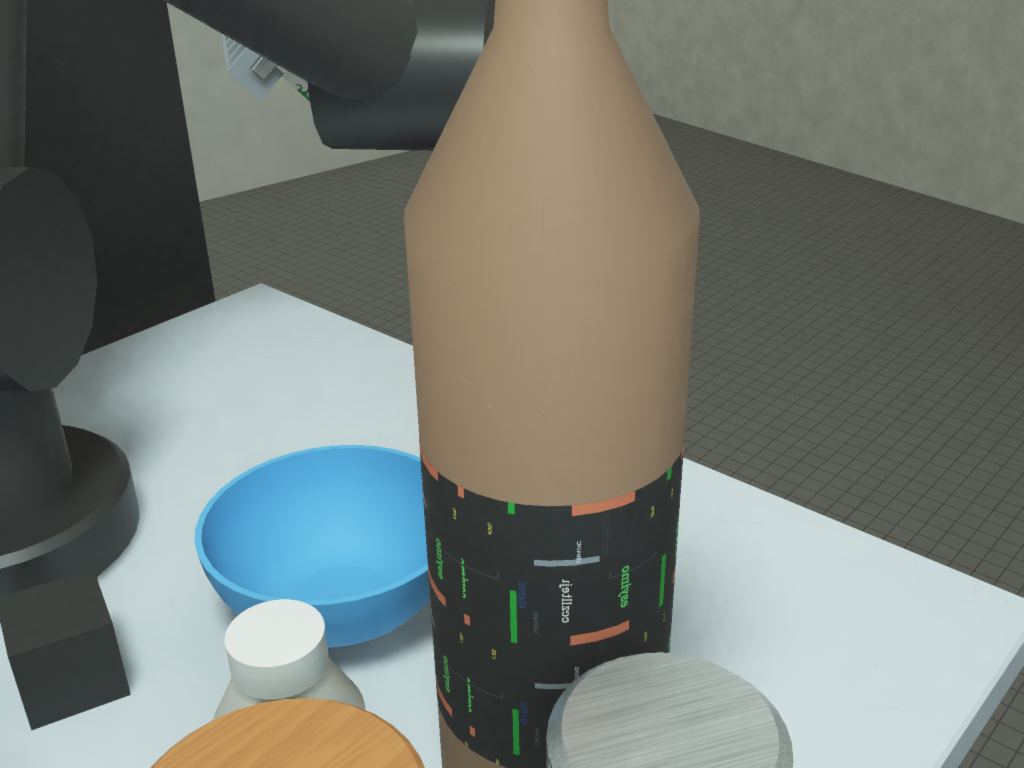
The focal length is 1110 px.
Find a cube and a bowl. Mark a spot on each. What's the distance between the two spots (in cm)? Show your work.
Cube: pixel (62, 648), depth ≈ 45.3 cm
Bowl: pixel (323, 538), depth ≈ 55.6 cm
Offset in the image plane ≈ 9.4 cm
Depth offset = 55.6 - 45.3 = 10.3 cm
Straight-line distance = sqrt(offset in the image plane^2 + depth offset^2) = sqrt(9.4^2 + 10.3^2) = 13.9 cm
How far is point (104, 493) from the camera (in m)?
0.55
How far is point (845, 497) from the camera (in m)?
2.03
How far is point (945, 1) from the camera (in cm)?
316.1
